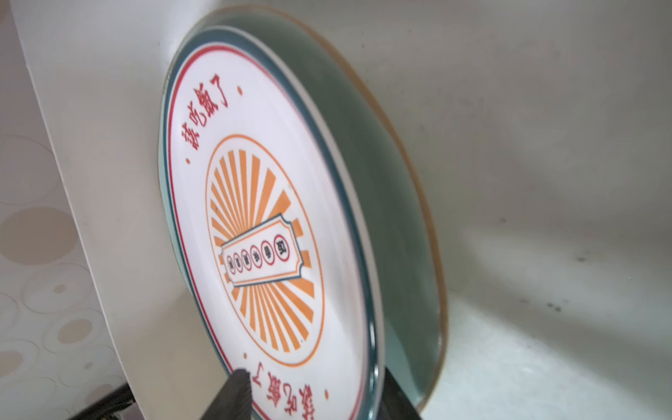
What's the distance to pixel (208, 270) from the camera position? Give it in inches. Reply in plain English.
Measured from the camera, pixel (208, 270) is 7.1in away.
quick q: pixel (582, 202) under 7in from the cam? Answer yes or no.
Yes.
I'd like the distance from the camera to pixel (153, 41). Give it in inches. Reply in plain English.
The picture puts pixel (153, 41) at a depth of 6.2in.
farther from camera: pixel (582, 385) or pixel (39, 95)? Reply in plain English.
Between pixel (582, 385) and pixel (39, 95), the more distant from the lens is pixel (39, 95).
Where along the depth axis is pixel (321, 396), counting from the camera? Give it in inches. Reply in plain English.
Relative to the camera, pixel (321, 396) sits at a depth of 4.4in.
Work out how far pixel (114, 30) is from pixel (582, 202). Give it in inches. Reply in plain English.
The distance separating pixel (114, 30) and pixel (582, 202) is roughly 8.3in.
